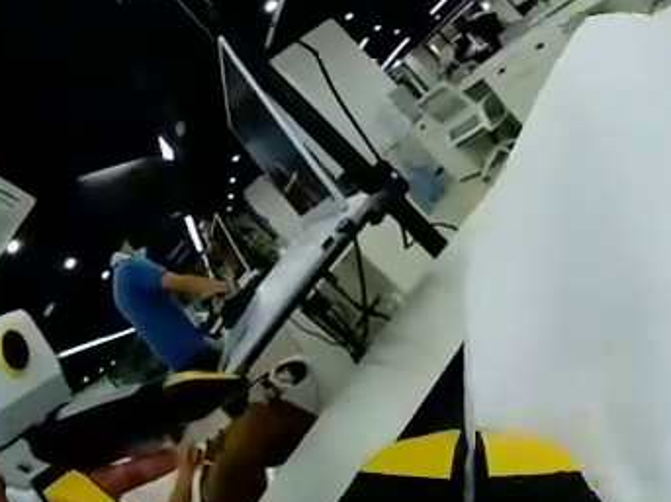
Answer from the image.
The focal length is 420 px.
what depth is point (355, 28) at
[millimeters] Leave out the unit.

5063

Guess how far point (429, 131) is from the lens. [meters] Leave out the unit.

3.399

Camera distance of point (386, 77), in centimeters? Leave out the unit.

454.0

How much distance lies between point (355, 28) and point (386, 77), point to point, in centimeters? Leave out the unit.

117.2

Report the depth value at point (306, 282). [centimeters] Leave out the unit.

43.6

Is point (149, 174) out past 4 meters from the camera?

no

